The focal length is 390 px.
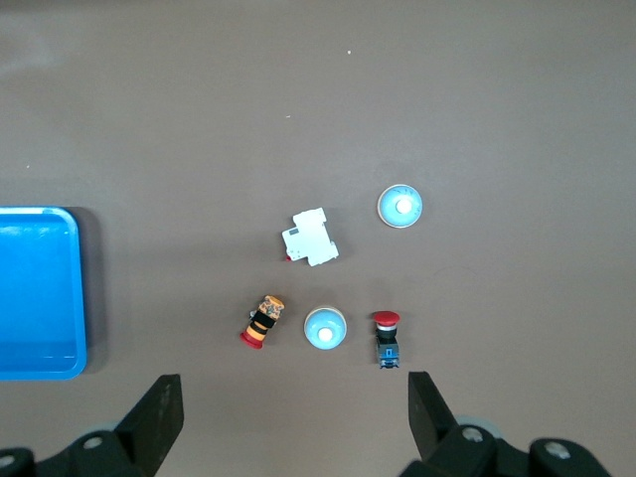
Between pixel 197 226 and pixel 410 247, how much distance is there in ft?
1.067

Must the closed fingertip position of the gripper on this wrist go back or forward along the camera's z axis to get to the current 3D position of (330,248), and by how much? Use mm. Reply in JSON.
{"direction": "forward", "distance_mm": 385}

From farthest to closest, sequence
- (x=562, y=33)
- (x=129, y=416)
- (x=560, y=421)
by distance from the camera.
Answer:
(x=560, y=421) > (x=562, y=33) > (x=129, y=416)

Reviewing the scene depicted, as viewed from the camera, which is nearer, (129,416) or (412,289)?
(129,416)

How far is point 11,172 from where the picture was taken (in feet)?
1.912

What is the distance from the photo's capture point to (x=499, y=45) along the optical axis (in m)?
0.550

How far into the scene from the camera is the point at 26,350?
606mm

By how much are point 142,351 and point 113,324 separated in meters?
0.062

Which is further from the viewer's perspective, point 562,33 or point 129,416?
point 562,33

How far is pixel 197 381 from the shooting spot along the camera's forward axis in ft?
1.992

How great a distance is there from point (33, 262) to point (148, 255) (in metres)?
0.182

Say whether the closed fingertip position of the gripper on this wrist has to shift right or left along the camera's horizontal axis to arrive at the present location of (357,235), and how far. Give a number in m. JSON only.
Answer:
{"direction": "right", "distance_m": 0.066}

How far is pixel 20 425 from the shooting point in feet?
2.035

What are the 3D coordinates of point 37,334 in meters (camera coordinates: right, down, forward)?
(-0.448, 0.150, 0.603)

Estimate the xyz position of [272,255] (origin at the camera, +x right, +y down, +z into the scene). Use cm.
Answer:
(-7.2, 2.4, 58.6)

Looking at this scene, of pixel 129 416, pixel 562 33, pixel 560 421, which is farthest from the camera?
pixel 560 421

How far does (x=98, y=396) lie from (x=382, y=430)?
1.501ft

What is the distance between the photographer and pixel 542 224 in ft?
1.877

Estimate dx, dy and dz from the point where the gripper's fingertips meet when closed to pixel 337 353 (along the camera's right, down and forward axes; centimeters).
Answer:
(3.7, 11.7, 43.5)

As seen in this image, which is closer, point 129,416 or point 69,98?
point 129,416

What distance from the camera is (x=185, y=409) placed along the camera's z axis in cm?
61.2

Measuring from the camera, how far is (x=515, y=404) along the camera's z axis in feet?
1.966

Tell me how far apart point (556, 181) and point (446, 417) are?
56.6cm

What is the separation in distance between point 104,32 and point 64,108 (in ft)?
0.422

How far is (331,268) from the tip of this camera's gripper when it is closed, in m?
0.424

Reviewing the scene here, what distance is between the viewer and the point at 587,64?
0.549 meters

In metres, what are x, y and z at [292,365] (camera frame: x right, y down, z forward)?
(-0.043, 0.196, 0.602)
